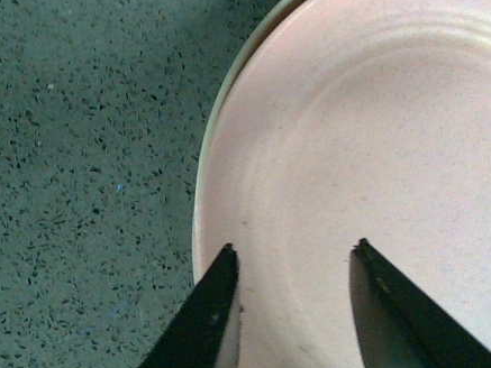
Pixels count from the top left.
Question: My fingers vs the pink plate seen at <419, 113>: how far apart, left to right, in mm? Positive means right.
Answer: 68

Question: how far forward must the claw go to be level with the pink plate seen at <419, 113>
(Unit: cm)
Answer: 10.8

